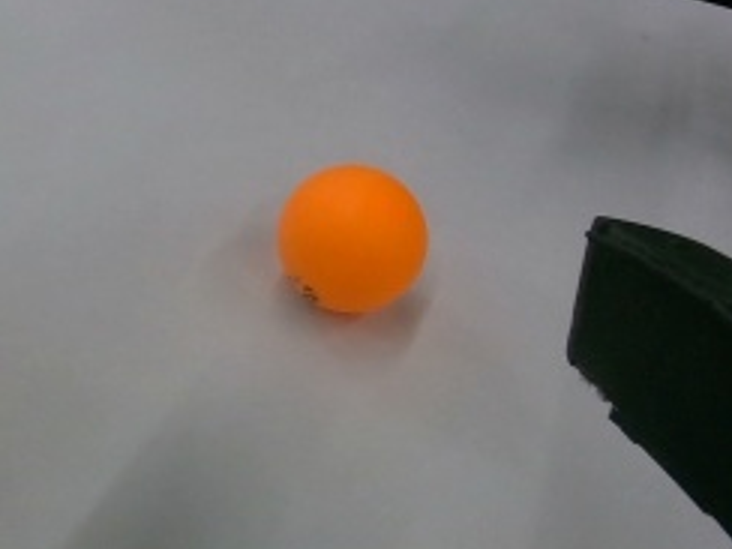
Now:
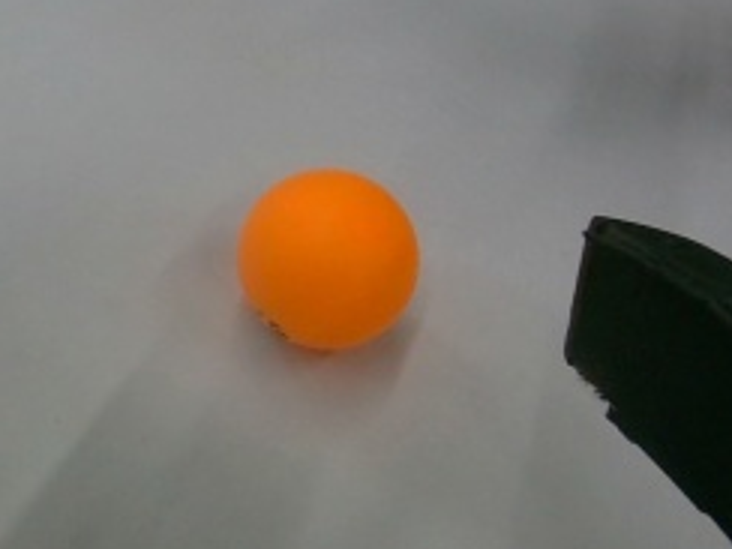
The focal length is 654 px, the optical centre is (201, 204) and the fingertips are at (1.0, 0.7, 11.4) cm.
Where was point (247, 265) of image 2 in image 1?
[286, 241]
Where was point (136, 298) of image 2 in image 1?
[188, 277]
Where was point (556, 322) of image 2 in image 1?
[558, 319]
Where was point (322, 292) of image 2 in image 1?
[349, 259]
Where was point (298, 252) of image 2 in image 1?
[328, 227]
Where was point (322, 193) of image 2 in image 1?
[348, 182]
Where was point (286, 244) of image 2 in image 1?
[319, 221]
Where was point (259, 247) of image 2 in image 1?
[296, 225]
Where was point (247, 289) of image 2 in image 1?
[285, 263]
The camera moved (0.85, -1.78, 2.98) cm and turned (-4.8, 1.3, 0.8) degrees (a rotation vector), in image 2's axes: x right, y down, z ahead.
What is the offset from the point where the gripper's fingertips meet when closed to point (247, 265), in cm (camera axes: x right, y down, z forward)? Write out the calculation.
Match in image 1: (286, 241)
Lens distortion: small
Corrected for the turn = (286, 241) rotated by (4.8, -1.3, -0.8) degrees = (271, 185)
Parallax in y = 185 - 265 = -80 px
Pixels from centre = 185 - 204 = -19 px
Depth = (focal length * move down - pixels from centre * move ahead) / parallax = (654 * (-1.78) - (-19) * 2.98) / (-80) = (-1164.12 - (-56.62)) / (-80) = -1107.5 / (-80) = 13.8 cm
Right of the camera = (x - centre x) * depth / focal length = (247 - 201) * 13.8 / 654 = 1.0 cm
Down from the camera = (y - centre y) * depth / focal length = (265 - 204) * 13.8 / 654 = 1.3 cm
From the fingertips = (right, down, depth) - fingertips = (1.0, 1.3, 13.8) - (1.0, 0.7, 11.4) = (0.0, 0.6, 2.4) cm
Would the fingertips close on that exact spot? no
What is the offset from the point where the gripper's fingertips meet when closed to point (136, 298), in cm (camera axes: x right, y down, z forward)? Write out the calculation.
Match in image 1: (188, 277)
Lens distortion: small
Corrected for the turn = (188, 277) rotated by (4.8, -1.3, -0.8) degrees = (174, 222)
Parallax in y = 222 - 298 = -76 px
Pixels from centre = 222 - 204 = 18 px
Depth = (focal length * move down - pixels from centre * move ahead) / parallax = (654 * (-1.78) - 18 * 2.98) / (-76) = (-1164.12 - 53.64) / (-76) = -1217.76 / (-76) = 16.0 cm
Right of the camera = (x - centre x) * depth / focal length = (136 - 201) * 16.0 / 654 = -1.6 cm
Down from the camera = (y - centre y) * depth / focal length = (298 - 204) * 16.0 / 654 = 2.3 cm
From the fingertips = (right, down, depth) - fingertips = (-1.6, 2.3, 16.0) - (1.0, 0.7, 11.4) = (-2.6, 1.6, 4.6) cm
Would the fingertips close on that exact spot? no
